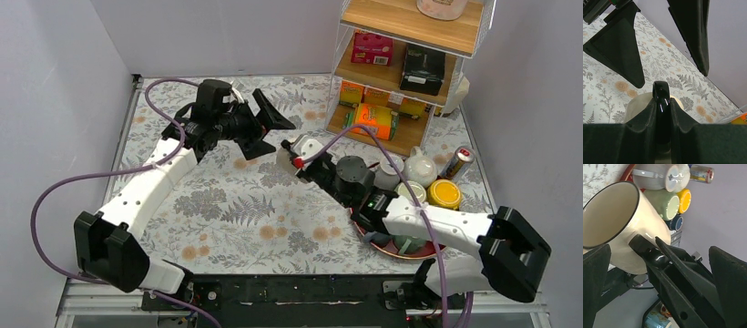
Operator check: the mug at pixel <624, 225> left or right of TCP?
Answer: left
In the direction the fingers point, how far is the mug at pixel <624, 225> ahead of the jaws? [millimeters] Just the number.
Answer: 21
